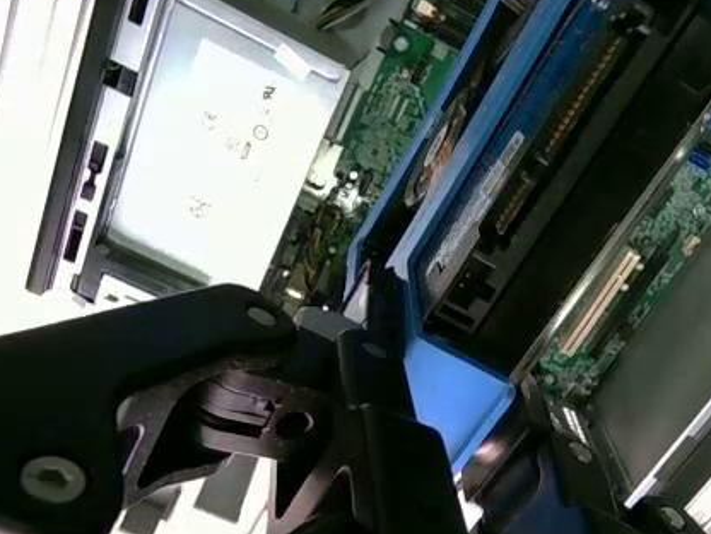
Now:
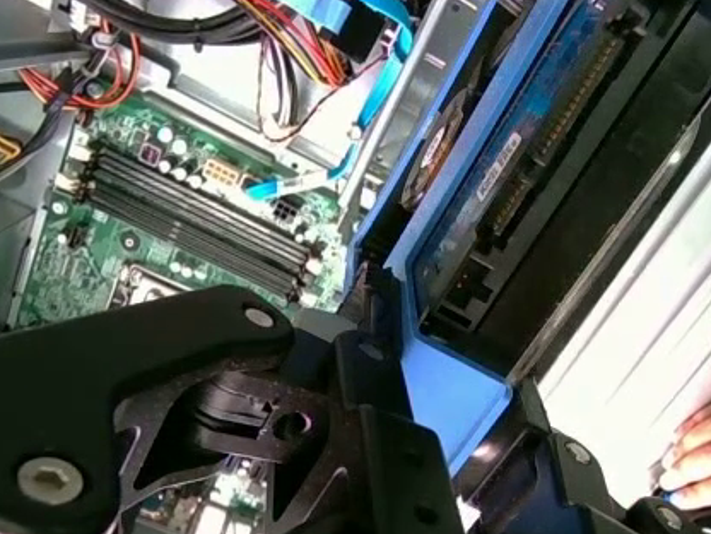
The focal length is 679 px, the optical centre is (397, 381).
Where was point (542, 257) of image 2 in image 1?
moved
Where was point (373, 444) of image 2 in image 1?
on the gripper
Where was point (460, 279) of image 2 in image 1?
moved
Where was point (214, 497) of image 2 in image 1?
hidden
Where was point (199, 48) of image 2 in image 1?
out of view
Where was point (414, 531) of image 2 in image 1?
on the gripper
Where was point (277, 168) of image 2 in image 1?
out of view
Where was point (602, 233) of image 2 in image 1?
moved
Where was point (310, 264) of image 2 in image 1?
hidden
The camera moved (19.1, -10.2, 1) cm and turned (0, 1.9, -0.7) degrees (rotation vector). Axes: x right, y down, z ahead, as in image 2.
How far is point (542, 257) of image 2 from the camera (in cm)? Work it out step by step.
Same point in image 1: it moved, so can't triangulate
Estimated depth ≈ 13.1 cm
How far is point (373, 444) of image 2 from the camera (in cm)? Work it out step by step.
Same point in image 1: it moves with the camera, so can't triangulate
Estimated depth ≈ 9.0 cm
